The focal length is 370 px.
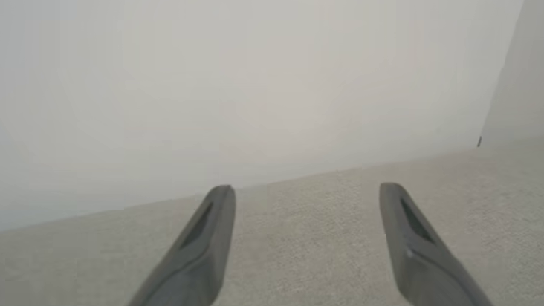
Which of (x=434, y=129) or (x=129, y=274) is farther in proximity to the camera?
(x=434, y=129)

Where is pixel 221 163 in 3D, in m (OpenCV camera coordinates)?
(-0.069, 0.014, 0.515)

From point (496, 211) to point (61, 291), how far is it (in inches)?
13.96

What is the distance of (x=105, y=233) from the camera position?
32.1 cm

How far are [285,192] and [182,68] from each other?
195 mm

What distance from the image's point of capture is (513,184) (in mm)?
362

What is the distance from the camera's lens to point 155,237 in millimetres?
312

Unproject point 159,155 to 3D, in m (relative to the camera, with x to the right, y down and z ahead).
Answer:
(-0.142, 0.002, 0.481)

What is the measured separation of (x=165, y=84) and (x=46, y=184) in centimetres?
18.0

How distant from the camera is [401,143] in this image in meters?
0.619

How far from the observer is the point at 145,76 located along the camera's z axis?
0.429 m

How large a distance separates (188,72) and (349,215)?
25.4 centimetres

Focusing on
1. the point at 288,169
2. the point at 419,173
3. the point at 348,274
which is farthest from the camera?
the point at 288,169

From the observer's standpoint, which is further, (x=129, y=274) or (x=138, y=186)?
(x=138, y=186)

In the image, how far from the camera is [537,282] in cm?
24.6

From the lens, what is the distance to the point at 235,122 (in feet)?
1.616

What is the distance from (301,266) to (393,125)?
1.279ft

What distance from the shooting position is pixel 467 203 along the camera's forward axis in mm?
333

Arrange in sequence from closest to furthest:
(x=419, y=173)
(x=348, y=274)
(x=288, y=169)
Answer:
(x=348, y=274), (x=419, y=173), (x=288, y=169)

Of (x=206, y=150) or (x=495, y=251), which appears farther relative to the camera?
(x=206, y=150)

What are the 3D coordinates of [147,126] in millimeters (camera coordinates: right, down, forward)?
(-151, -33, 460)

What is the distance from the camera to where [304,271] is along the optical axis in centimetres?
26.8

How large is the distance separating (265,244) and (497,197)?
0.762 feet
